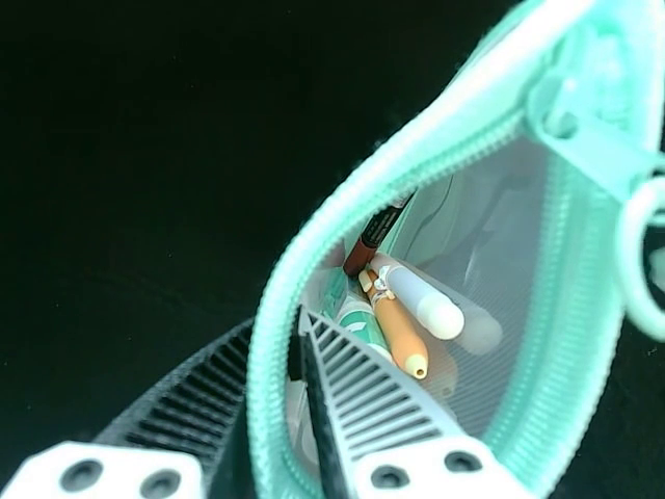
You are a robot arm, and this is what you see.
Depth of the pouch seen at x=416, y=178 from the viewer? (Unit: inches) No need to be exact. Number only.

4

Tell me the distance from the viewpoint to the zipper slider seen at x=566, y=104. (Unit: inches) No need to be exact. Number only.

4

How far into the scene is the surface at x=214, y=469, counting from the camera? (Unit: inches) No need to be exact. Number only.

3

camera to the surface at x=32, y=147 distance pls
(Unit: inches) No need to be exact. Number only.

9

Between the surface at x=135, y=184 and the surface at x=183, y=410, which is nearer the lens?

surface at x=183, y=410

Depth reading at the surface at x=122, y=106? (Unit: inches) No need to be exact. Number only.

8

